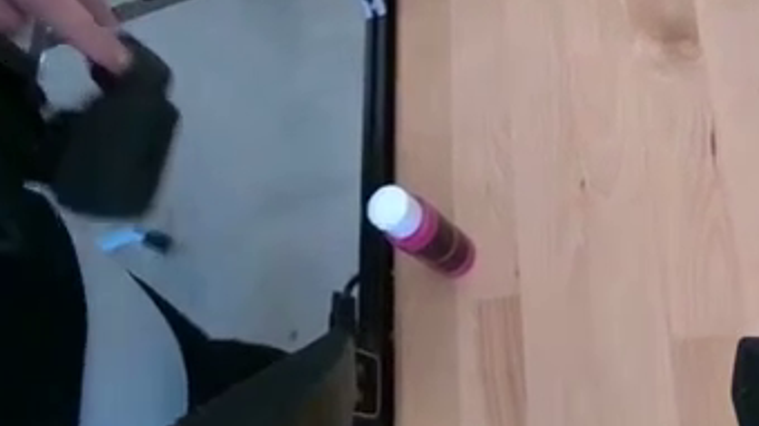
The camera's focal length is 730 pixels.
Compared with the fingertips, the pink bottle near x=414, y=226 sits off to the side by 53 millimetres left.
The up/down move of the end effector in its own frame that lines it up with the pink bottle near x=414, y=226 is 87 millimetres down.
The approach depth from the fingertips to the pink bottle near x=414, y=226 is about 317 millimetres.
